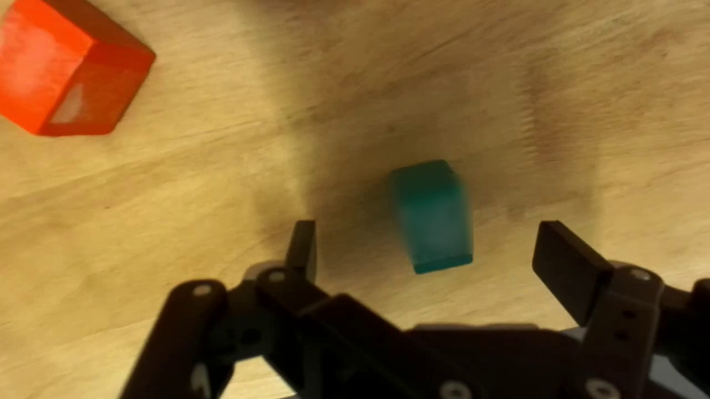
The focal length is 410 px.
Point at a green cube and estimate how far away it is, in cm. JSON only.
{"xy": [430, 195], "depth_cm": 14.8}
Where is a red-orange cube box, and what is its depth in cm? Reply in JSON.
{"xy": [75, 61], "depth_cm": 12.8}
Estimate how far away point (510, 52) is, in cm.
16.0
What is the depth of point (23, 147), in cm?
17.0
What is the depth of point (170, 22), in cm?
15.3
